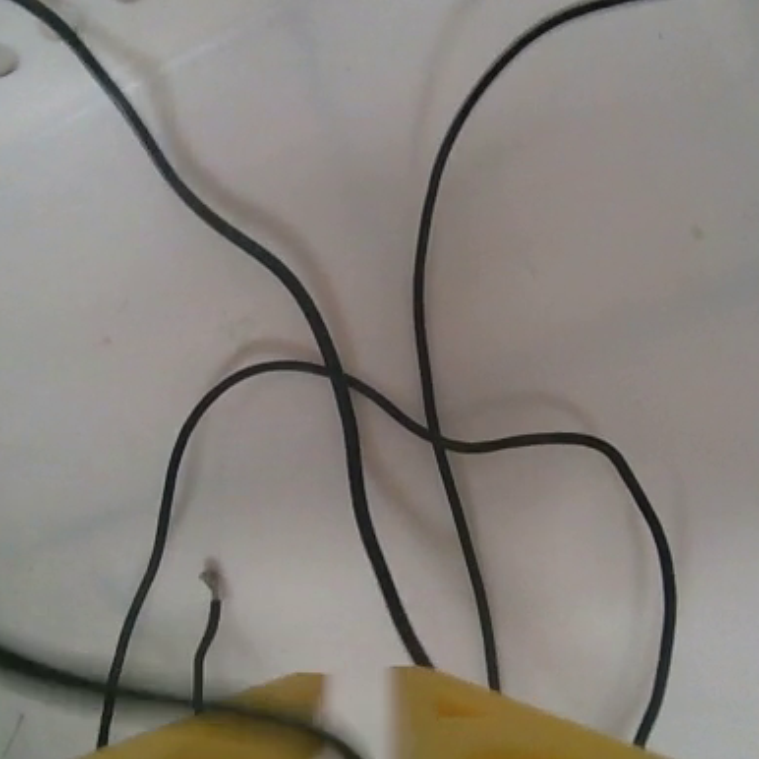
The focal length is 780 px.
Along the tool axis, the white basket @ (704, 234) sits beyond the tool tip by 63 millimetres.
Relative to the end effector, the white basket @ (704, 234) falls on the right.
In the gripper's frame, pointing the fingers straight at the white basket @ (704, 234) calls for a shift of 59 millimetres right and 43 millimetres up.
